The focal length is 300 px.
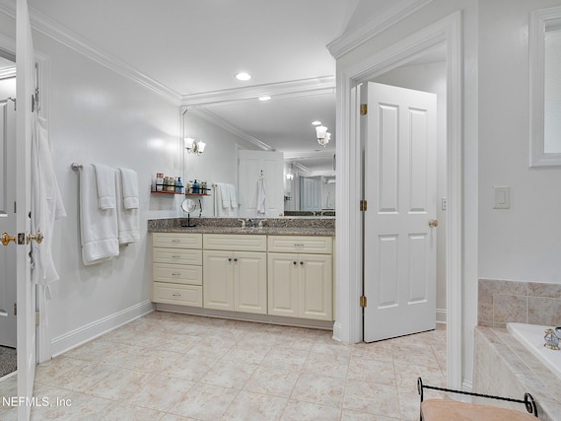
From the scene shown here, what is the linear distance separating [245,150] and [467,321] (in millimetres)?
2660

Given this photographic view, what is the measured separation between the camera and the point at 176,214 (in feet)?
11.5

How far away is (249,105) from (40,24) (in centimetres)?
183

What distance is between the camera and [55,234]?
7.01ft

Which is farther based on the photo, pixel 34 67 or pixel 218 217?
pixel 218 217

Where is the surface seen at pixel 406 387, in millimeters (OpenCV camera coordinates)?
(728, 1025, 1768)

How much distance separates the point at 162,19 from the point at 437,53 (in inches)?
86.6

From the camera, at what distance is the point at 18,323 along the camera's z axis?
1355 millimetres

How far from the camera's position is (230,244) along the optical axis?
113 inches

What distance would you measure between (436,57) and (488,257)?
1.97 metres

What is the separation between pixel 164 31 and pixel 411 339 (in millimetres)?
3018

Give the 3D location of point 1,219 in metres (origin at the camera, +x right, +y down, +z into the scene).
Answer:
(-2.04, 0.06, 2.21)

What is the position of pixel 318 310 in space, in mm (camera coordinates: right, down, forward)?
(325, 844, 2589)

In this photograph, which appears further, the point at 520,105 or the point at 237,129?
the point at 237,129

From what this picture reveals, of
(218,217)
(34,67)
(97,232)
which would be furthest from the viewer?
(218,217)

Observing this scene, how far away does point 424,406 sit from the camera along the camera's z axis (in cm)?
102

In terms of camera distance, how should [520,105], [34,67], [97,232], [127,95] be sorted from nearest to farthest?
[520,105] → [34,67] → [97,232] → [127,95]

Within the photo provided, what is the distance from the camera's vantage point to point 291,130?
3415 mm

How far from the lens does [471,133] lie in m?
1.55

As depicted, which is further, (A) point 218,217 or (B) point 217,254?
(A) point 218,217

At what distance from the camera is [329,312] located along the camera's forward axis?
2556mm

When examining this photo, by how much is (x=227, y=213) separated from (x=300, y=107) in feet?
4.60

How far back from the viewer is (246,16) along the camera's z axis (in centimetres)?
205
